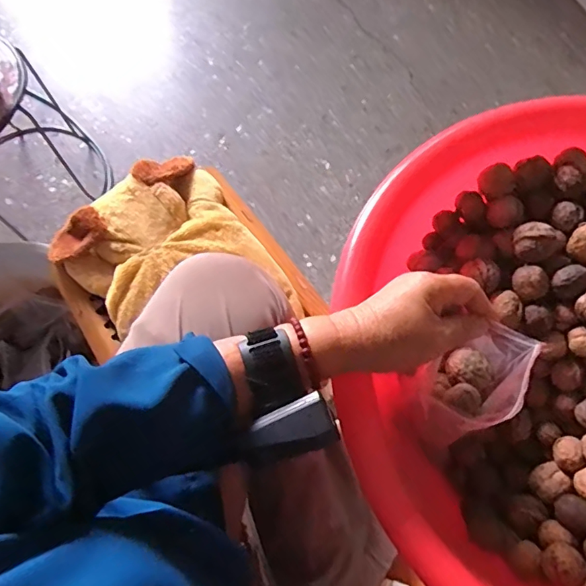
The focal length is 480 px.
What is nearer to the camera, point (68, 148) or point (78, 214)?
point (78, 214)

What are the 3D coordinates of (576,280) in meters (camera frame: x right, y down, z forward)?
(0.273, -0.012, 0.465)

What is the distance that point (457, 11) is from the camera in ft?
4.337

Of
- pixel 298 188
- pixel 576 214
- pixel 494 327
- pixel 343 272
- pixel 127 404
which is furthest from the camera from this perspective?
pixel 298 188

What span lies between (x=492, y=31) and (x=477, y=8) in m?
0.095

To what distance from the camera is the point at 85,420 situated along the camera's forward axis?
0.961 ft

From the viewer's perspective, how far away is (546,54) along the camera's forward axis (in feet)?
4.139

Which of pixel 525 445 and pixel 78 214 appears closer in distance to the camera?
pixel 525 445

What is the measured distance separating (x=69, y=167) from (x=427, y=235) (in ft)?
3.021

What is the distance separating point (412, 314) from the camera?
35.2cm

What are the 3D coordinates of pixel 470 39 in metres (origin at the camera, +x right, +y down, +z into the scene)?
(0.474, -0.675, 1.286)

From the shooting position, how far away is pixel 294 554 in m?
0.506

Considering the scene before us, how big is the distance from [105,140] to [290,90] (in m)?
0.467

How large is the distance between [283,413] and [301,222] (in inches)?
28.91

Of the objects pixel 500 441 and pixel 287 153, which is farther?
pixel 287 153

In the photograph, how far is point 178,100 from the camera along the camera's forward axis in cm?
118.4

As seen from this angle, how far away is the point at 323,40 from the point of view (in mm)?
1256

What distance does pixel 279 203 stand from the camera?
106.6cm

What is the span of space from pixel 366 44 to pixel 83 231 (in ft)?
3.150

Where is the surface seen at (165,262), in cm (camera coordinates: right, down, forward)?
(-16.0, -3.8, 60.6)

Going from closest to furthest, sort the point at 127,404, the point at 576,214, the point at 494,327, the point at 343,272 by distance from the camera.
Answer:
the point at 127,404, the point at 494,327, the point at 343,272, the point at 576,214

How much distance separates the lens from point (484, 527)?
462mm

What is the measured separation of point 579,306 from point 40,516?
470 millimetres
